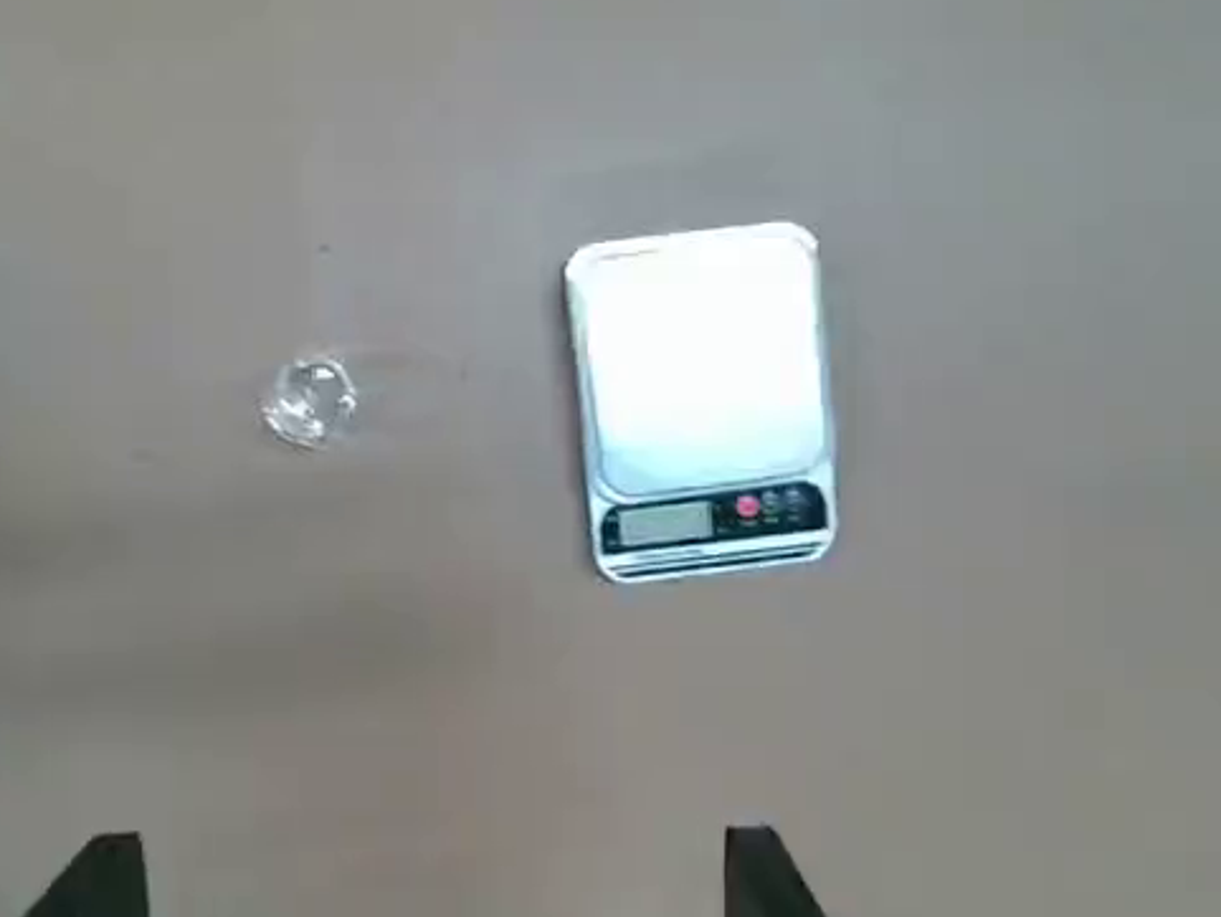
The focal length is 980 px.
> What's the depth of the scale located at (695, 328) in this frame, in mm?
The depth is 560 mm.
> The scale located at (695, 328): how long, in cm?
Roughly 20.2 cm.
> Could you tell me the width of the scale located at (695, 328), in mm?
143 mm
